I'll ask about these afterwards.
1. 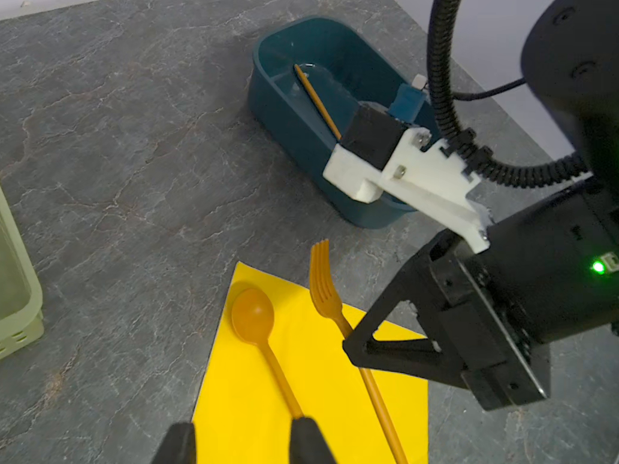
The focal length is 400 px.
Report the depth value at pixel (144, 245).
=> About 35.0 centimeters.
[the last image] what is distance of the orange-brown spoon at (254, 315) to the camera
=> Roughly 34.7 centimeters.
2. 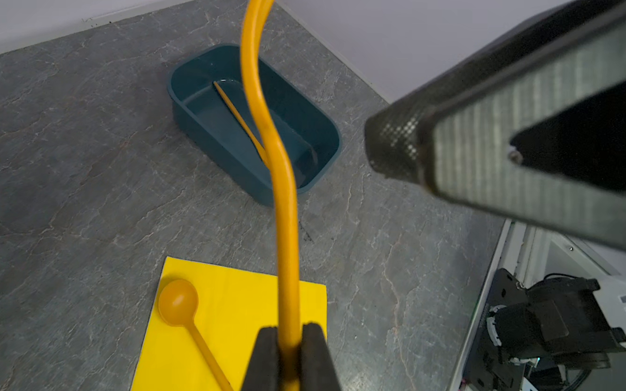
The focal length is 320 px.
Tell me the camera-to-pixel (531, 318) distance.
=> Estimated at 44.9 centimeters.
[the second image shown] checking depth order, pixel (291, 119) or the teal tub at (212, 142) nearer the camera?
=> The teal tub at (212, 142).
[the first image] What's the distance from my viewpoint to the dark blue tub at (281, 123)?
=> The camera is 43.3 centimeters from the dark blue tub at (281, 123).
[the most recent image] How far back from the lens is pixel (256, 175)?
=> The depth is 38.8 centimeters.
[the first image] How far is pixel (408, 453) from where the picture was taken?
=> Roughly 37.1 centimeters.
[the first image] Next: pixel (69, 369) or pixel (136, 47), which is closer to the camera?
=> Pixel (69, 369) is nearer the lens.
